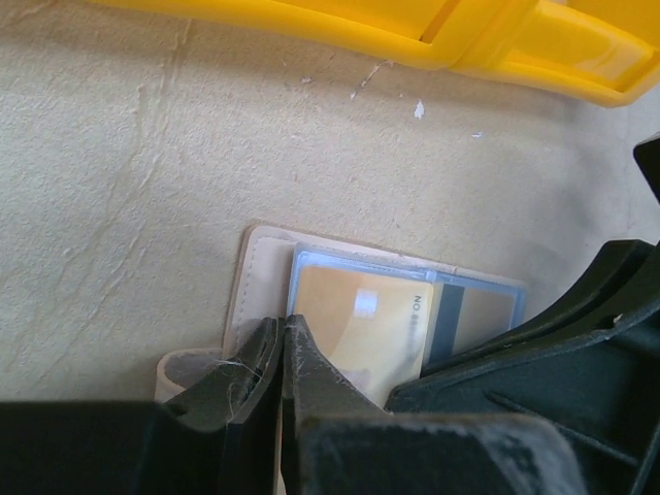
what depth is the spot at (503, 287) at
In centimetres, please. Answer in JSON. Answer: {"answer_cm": 22.2}
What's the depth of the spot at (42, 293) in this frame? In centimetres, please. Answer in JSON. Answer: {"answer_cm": 11.3}
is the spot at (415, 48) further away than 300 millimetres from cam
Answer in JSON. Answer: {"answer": false}
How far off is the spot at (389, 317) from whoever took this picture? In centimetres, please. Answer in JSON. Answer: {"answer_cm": 17.8}
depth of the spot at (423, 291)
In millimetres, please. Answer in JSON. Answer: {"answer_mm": 188}
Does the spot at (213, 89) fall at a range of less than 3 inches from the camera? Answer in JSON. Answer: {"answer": false}
